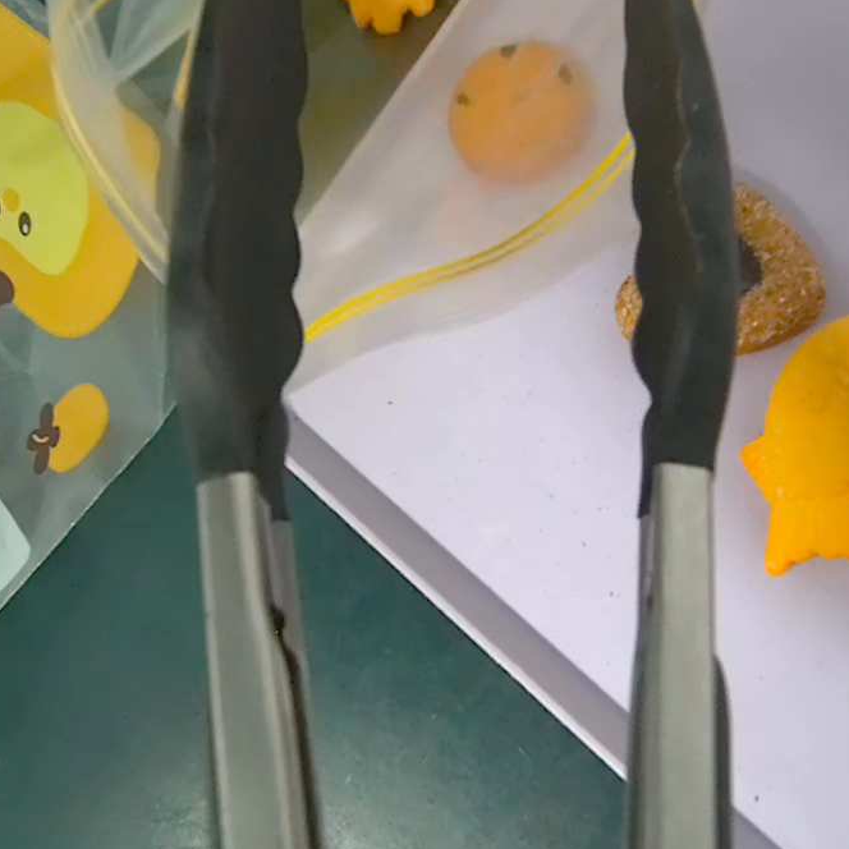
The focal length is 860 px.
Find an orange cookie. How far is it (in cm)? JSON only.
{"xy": [518, 122], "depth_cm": 25.9}
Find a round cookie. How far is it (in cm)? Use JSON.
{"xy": [783, 302], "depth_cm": 22.6}
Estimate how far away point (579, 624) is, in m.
0.234
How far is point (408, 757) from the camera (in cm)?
24.2
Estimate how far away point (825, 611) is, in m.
0.219
